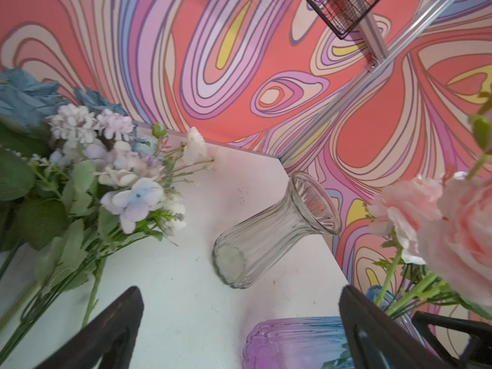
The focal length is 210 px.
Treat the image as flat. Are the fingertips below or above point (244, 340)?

above

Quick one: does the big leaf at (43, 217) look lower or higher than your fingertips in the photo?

higher

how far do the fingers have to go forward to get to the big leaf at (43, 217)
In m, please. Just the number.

0.096

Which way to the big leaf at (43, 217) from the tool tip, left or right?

left

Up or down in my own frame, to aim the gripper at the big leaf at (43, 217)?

down

